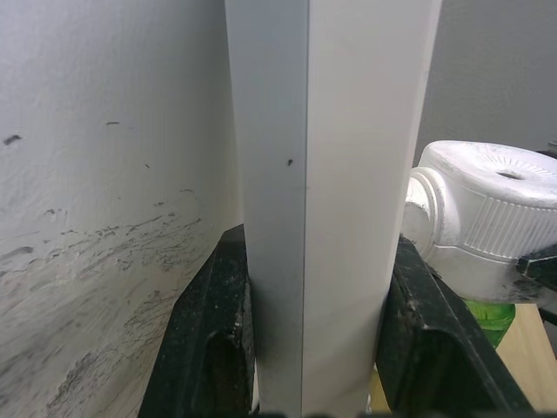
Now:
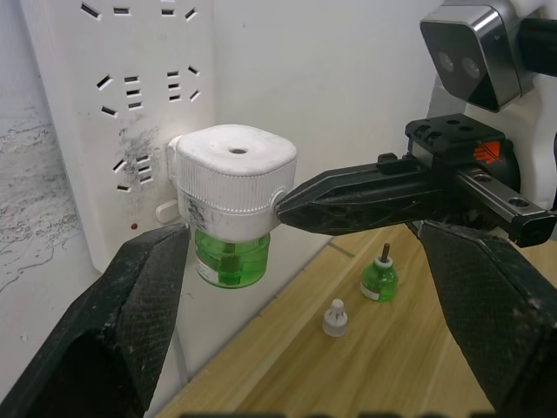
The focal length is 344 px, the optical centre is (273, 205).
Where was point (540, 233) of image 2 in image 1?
moved
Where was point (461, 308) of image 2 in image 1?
on the gripper
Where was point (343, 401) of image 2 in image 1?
out of view
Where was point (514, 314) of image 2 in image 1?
on the gripper
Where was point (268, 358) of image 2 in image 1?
out of view
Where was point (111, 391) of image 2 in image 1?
on the gripper
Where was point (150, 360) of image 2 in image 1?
on the gripper
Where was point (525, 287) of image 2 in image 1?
on the gripper
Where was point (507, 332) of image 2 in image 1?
on the gripper
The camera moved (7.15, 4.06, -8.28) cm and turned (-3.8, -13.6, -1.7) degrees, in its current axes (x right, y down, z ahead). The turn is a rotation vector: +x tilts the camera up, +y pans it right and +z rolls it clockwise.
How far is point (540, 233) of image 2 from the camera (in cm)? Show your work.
In image 1: it moved, so can't triangulate
Depth ≈ 11.5 cm
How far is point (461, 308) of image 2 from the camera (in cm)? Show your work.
In image 1: it moves with the camera, so can't triangulate
Depth ≈ 8.1 cm
